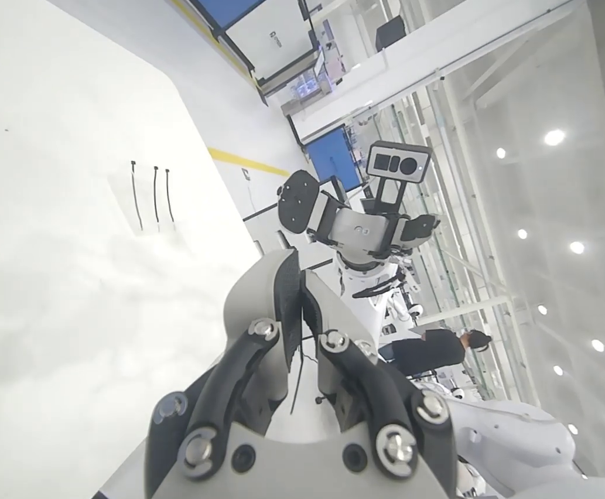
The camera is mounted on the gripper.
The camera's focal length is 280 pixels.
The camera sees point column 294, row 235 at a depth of 125 cm.
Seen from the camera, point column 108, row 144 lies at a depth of 40 cm.
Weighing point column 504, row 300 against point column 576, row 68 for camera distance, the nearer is point column 576, row 68.
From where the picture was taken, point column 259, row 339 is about 9 cm away.
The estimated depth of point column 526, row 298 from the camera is 415 cm.
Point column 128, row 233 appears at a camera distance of 37 cm.
